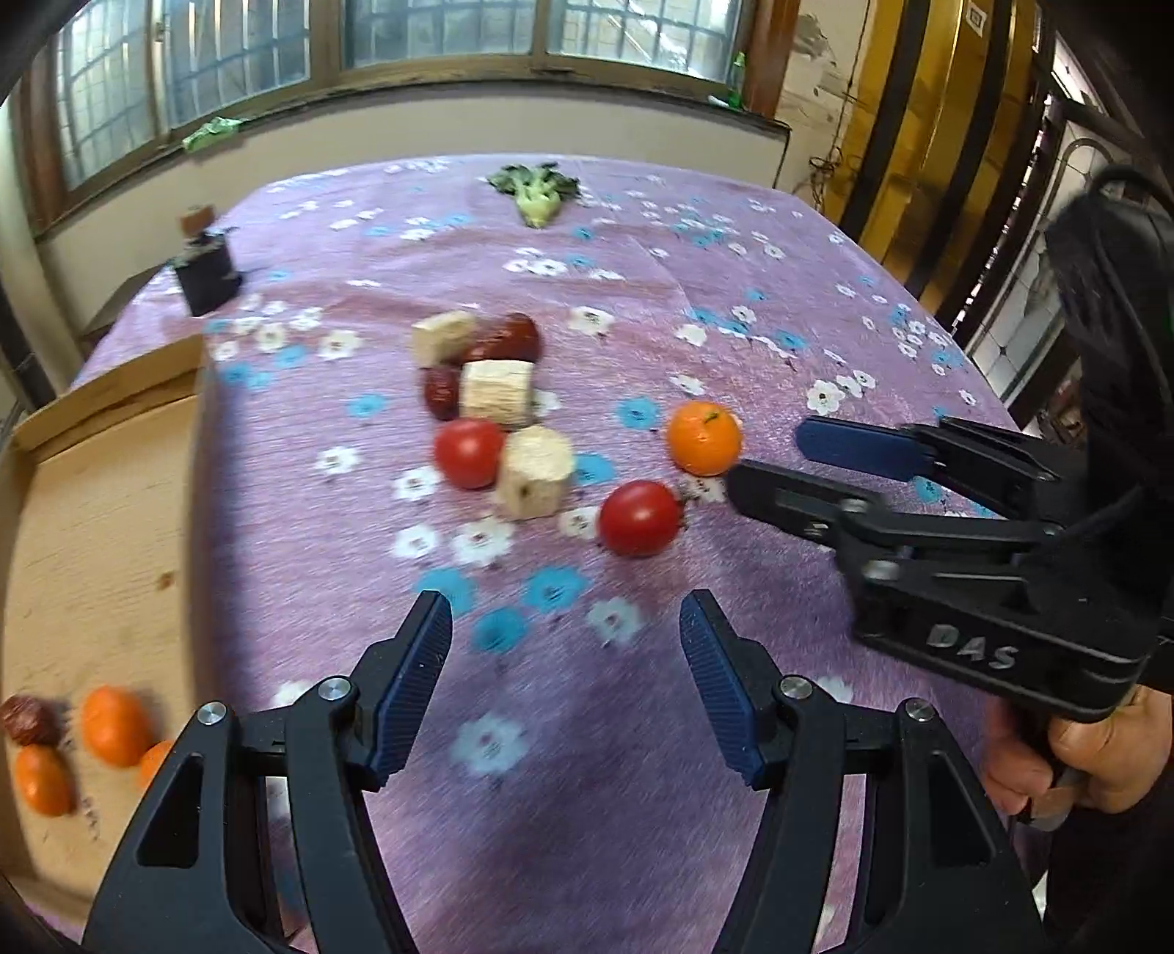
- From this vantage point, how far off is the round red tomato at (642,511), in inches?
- ~6.6 inches
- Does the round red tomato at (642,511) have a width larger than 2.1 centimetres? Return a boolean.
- true
